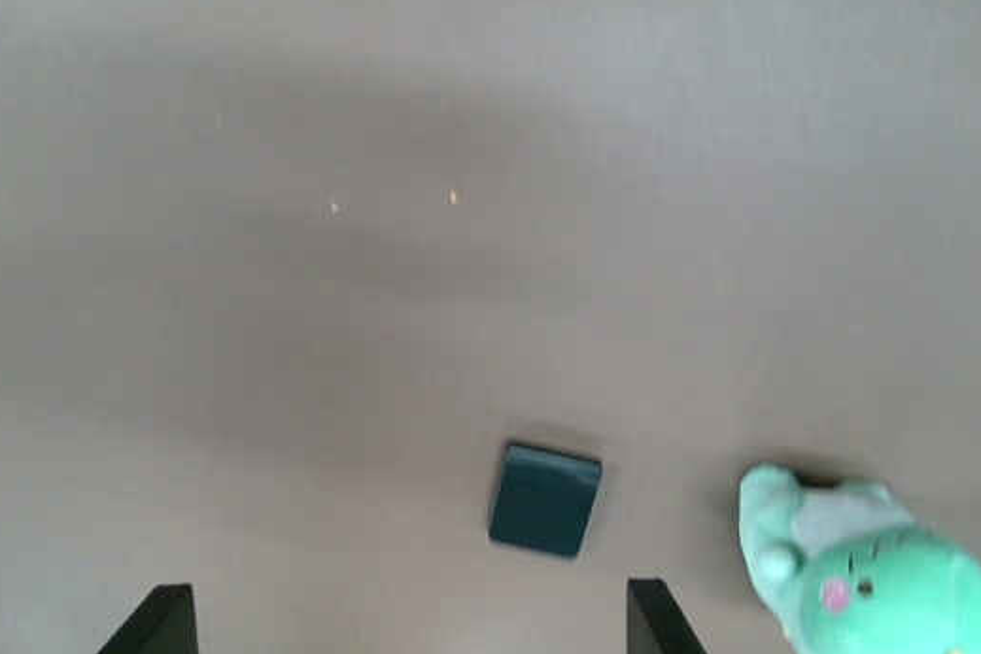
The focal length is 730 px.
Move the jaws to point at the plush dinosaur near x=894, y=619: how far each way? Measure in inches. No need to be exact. Right: 9 inches, down: 4 inches.
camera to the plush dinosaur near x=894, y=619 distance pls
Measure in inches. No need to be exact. About 15 inches.
